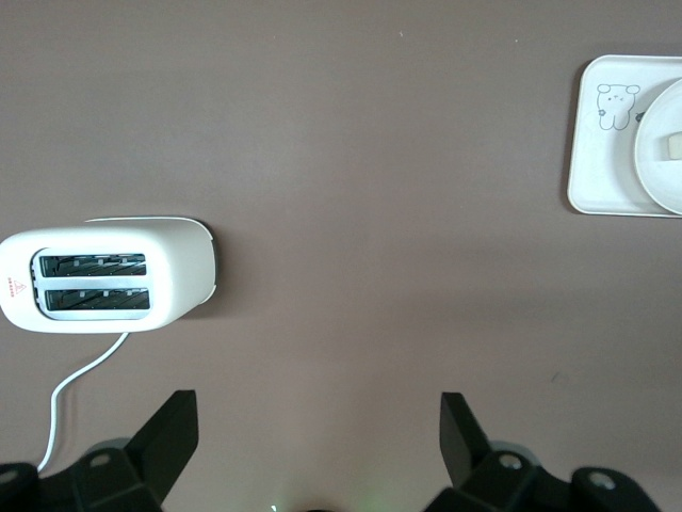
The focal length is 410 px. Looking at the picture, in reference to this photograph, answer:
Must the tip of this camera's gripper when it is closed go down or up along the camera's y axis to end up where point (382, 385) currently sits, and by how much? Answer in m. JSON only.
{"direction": "down", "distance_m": 0.140}

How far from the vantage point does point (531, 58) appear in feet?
1.921

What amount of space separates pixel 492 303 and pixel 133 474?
0.613 metres

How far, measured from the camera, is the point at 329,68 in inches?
23.37

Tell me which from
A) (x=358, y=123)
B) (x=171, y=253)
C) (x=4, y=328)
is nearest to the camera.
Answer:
(x=171, y=253)

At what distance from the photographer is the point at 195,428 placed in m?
0.156

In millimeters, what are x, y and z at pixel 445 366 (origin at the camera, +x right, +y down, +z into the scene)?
(163, 170, 661)

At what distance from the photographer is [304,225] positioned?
631mm

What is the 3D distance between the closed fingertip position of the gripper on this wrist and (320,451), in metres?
0.586

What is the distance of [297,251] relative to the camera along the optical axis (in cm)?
63.7

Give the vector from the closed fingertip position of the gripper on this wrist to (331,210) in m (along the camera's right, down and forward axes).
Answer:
(-0.008, -0.138, 0.462)

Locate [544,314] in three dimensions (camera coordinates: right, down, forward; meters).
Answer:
(0.313, 0.084, 0.644)

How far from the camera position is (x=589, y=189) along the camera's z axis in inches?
23.97

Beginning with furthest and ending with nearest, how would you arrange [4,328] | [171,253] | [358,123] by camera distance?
[4,328], [358,123], [171,253]

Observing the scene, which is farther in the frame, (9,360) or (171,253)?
(9,360)

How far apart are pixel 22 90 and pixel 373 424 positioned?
74.3 cm

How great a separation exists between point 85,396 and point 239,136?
0.500m

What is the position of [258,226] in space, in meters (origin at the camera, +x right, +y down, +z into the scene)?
(-0.131, -0.052, 0.632)

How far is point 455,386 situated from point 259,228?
0.401 m

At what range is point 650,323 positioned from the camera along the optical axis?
642mm

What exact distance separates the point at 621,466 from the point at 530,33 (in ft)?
2.301

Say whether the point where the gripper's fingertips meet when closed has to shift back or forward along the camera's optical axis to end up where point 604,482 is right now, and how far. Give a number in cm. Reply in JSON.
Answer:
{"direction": "back", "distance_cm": 7.0}

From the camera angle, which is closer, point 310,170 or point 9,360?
point 310,170

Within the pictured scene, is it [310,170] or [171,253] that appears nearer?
[171,253]

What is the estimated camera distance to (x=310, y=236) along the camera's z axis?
0.633 m

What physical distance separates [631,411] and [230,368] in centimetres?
65.6

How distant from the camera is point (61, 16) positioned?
1.935ft
